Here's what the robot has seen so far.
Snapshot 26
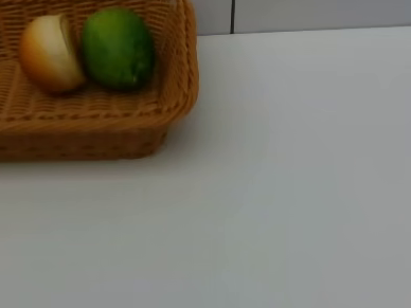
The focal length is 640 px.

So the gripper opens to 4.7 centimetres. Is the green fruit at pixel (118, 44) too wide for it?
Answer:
Yep.
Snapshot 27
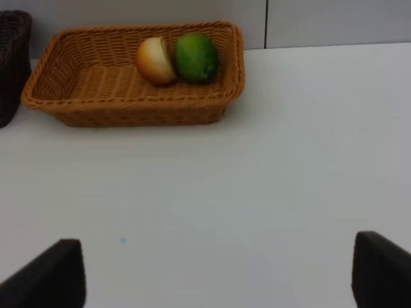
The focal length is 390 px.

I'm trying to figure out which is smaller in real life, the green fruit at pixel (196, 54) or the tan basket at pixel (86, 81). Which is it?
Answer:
The green fruit.
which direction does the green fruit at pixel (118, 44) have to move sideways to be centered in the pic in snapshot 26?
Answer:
Right.
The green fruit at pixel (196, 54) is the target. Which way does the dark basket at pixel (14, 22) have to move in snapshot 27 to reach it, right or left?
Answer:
Right.
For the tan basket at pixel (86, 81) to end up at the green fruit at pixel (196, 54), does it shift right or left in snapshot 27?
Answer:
Right.
